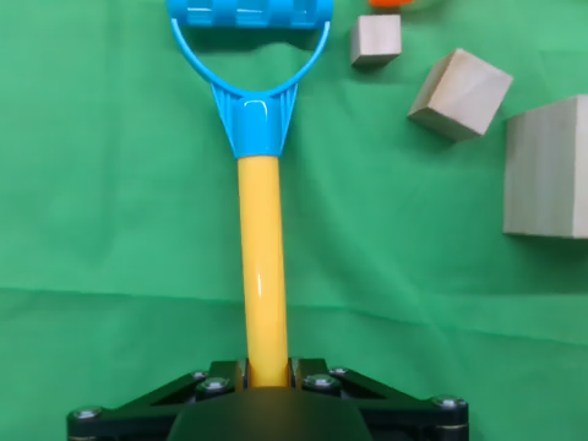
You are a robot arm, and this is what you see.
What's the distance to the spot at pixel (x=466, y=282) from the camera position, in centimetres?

Approximately 24.7 cm

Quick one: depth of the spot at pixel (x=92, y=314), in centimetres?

Approximately 23.5 cm

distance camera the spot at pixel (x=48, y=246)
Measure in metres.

Approximately 0.231 m

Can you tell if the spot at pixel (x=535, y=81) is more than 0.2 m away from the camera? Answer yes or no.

Yes

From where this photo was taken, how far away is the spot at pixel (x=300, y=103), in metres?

Approximately 0.230 m

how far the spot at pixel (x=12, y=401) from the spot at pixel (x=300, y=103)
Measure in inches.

Approximately 6.8 in

